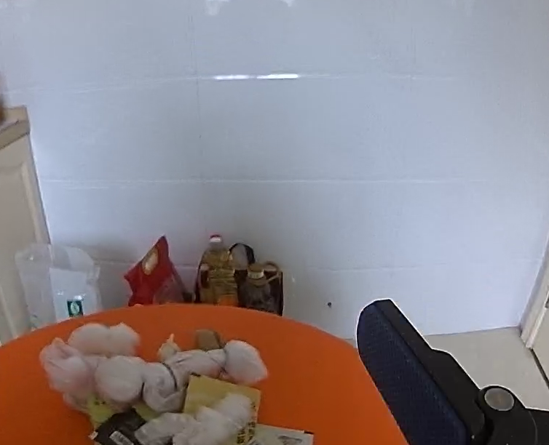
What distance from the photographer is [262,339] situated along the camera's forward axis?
0.552 meters

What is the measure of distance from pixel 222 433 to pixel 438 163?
1.115m

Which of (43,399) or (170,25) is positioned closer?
(43,399)

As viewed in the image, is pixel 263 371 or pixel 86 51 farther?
pixel 86 51

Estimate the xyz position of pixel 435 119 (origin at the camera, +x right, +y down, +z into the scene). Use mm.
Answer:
(479, -282, 1231)

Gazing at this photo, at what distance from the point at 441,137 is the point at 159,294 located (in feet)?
3.159

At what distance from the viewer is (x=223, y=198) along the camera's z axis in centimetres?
133.0

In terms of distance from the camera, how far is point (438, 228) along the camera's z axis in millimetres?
1385

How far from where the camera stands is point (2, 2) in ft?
3.394

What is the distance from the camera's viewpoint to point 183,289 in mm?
1456

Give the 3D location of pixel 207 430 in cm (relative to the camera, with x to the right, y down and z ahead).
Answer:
(-5.2, 19.1, 37.8)

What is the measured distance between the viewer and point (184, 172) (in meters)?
1.292

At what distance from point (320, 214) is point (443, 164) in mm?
408

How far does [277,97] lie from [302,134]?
0.124 m

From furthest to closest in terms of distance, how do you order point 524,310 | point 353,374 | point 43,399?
point 524,310, point 353,374, point 43,399

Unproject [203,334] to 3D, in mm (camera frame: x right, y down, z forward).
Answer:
(-82, 136, 531)

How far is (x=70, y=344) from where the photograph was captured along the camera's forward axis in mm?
457

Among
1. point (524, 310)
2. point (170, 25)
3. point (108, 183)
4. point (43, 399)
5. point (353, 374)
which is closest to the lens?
point (43, 399)

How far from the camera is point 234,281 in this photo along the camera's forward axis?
1.343 m

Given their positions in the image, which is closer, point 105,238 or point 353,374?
point 353,374

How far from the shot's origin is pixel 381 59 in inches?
45.42

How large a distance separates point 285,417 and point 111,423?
177 mm

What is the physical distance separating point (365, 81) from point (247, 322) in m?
0.840
